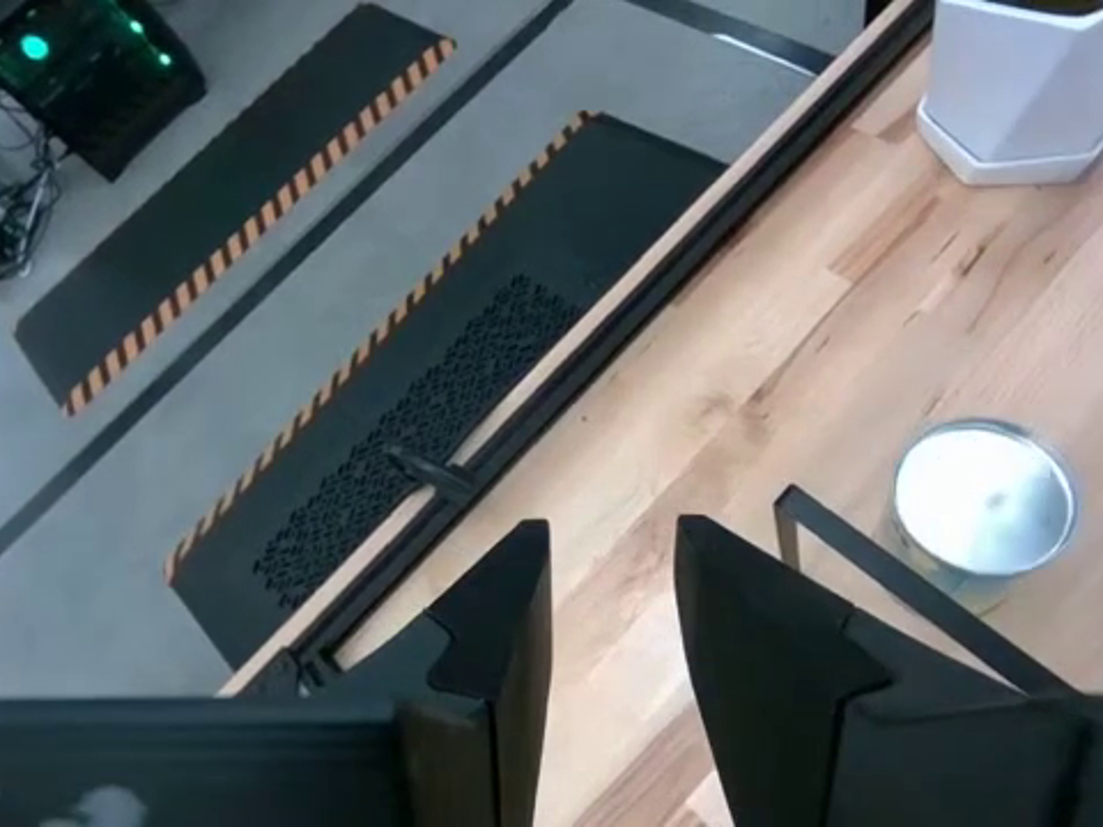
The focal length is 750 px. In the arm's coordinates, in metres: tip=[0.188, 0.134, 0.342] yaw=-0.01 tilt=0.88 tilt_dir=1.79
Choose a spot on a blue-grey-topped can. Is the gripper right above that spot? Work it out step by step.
Blue-grey-topped can: pixel (982, 515)
Spot straight below the gripper: (733, 752)
Offset right in the picture ~ 0.115 m
Offset up in the picture ~ 0.073 m
Picture right, in the arm's axes = (cos(yaw), sin(yaw)) = (cos(-0.01), sin(-0.01)) = (1.000, -0.010)
Picture up, in the arm's axes = (-sin(yaw), cos(yaw)) = (0.010, 1.000)
Move = offset right * picture right + offset up * picture up = 0.115 * (1.000, -0.010) + 0.073 * (0.010, 1.000) = (0.116, 0.072) m
New position = tip + move = (0.188, 0.134) + (0.116, 0.072) = (0.304, 0.206) m
Length of the move = sqrt(0.116**2 + 0.072**2) = 0.137 m
Lined up (within 0.02 m)? 0.137 >= 0.02, so no
